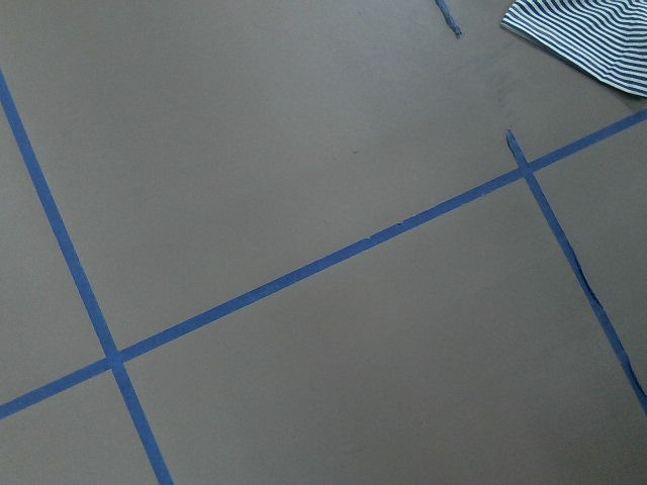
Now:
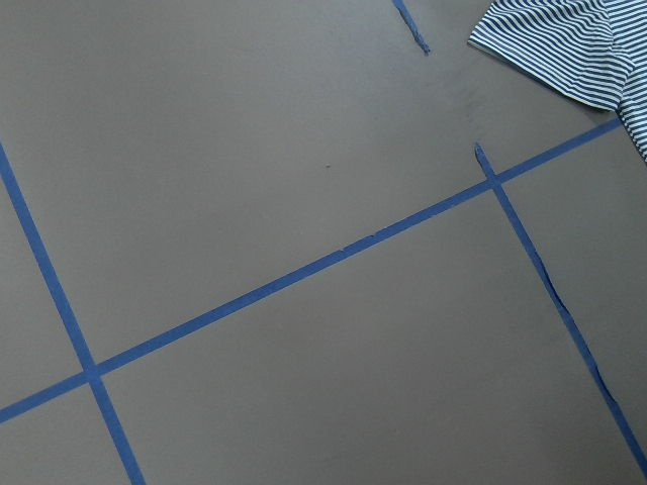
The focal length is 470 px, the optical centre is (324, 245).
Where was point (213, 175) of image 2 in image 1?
[238, 159]
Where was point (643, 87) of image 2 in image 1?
out of view
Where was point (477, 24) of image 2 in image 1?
[511, 6]
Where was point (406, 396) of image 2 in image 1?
[433, 389]
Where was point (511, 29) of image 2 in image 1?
[545, 12]
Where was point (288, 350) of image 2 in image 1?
[313, 339]
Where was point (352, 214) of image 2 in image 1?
[379, 202]
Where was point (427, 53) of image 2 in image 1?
[458, 35]
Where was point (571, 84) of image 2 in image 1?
[608, 70]
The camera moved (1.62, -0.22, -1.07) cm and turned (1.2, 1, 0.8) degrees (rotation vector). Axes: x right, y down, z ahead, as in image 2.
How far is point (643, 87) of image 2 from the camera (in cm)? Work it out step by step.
In image 1: out of view, so can't triangulate
Depth ≈ 49.8 cm
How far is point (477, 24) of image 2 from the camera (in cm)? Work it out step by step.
In image 1: (511, 6)
Lens distortion: small
Without the rotation = (511, 6) rotated by (-1.2, -1, -0.8) degrees = (496, 17)
Shift in x = 496 - 477 = 19 px
Pixels from centre = 496 - 324 = 172 px
Depth = (focal length × move right - pixels from centre × move ahead) / shift = (470 × 1.62 - 172 × (-1.07)) / 19 = (761.4 - (-184.04)) / 19 = 945.44 / 19 = 49.8 cm
